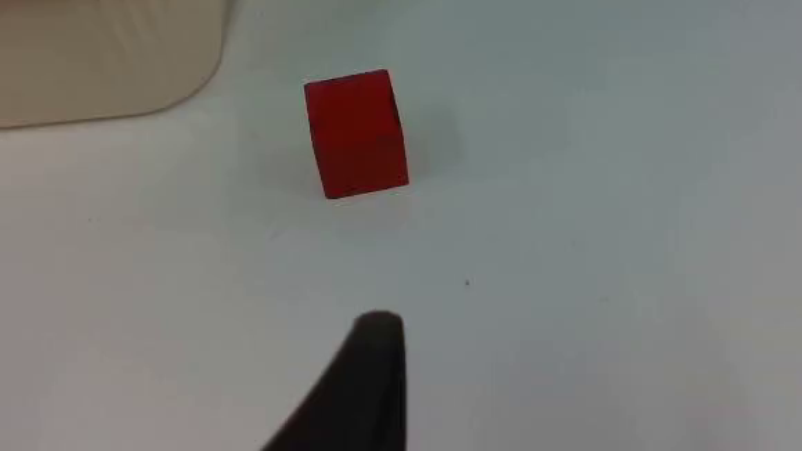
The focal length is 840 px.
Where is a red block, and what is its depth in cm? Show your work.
Pixel: (356, 133)
Opposite edges: (345, 76), (367, 192)
Span in the image = √((367 − 345)² + (192 − 76)²) = 118 px
True span ≈ 6.7 cm
Distance = focal length × true span ÷ span in the image = 840 × 6.7 ÷ 118 = 47.7 cm
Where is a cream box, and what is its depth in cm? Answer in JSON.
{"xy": [119, 22], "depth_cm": 47.4}
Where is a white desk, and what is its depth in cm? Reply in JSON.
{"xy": [651, 133], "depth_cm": 50.5}
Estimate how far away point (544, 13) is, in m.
0.581
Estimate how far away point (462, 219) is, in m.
0.469
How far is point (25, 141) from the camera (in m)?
0.522
